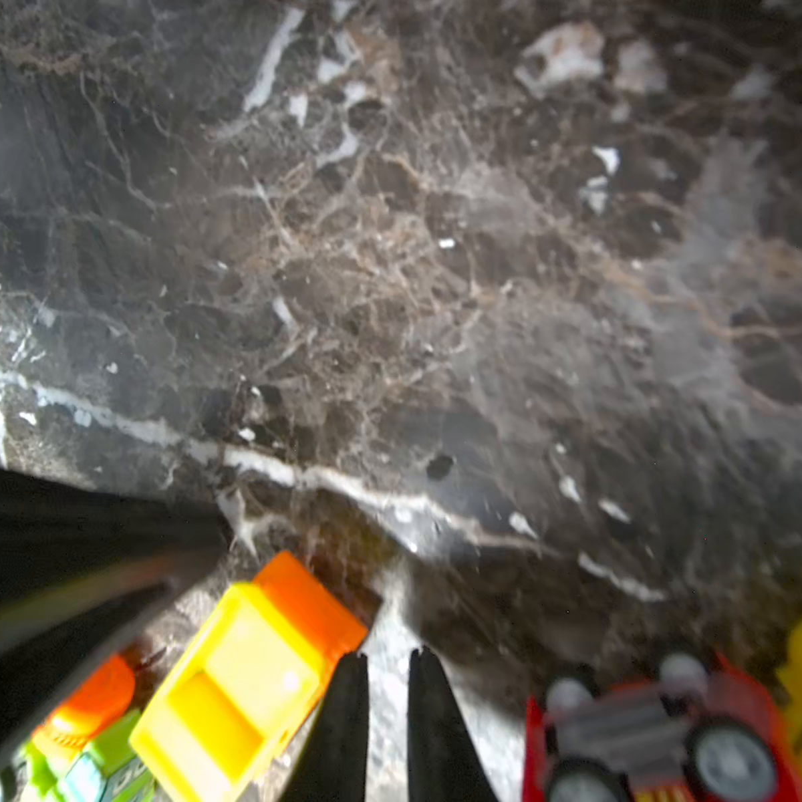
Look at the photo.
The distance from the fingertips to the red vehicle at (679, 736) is 5.3 centimeters.
